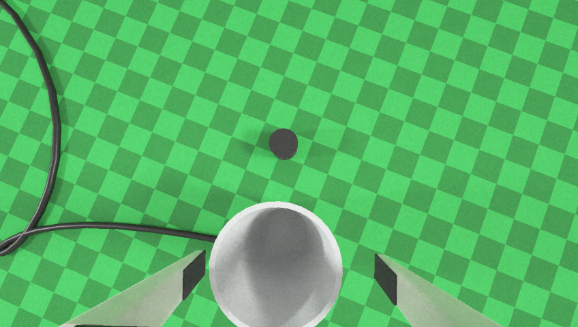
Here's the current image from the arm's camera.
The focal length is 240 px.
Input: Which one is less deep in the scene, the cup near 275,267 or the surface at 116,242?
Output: The cup near 275,267 is closer.
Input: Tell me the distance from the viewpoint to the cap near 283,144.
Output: Close to 193 mm.
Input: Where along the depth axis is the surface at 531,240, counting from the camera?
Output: It's roughly 208 mm from the lens.
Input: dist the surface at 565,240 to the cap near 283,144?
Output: approx 255 mm
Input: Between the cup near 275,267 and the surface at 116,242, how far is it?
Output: About 147 mm, straight-line.
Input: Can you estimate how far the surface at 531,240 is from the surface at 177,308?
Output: Around 312 mm.
